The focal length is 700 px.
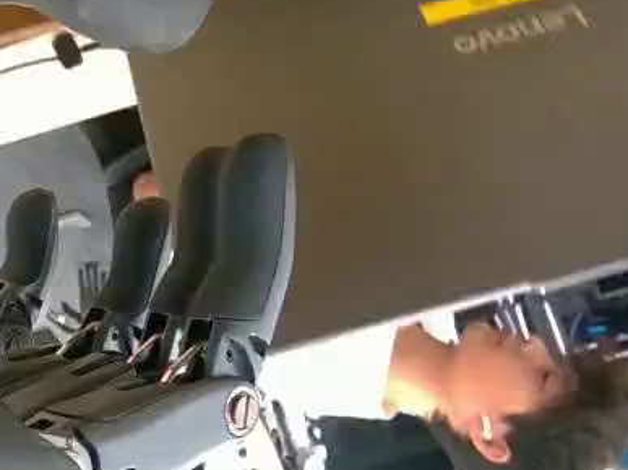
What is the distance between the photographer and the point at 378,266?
11.06 inches

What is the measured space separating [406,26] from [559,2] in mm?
68

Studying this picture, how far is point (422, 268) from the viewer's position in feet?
0.92

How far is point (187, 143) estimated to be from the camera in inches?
12.14

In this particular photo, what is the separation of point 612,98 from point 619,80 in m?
0.01

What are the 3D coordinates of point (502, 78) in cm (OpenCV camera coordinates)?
(8.0, -6.8, 32.2)

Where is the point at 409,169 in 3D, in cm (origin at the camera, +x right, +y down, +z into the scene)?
(3.8, -2.7, 30.1)

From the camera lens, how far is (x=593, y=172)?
0.985 feet

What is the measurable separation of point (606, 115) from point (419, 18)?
92mm

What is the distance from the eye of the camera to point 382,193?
296 millimetres

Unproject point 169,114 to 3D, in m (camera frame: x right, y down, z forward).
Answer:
(-0.067, -0.055, 0.317)

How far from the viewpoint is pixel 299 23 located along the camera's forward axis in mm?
341

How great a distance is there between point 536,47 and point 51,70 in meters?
0.34

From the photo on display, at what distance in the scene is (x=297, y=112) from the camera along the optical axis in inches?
12.43

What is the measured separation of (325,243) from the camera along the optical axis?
11.24 inches

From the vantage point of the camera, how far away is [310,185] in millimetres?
298

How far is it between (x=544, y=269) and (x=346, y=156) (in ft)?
0.29

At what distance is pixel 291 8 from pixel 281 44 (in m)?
0.02
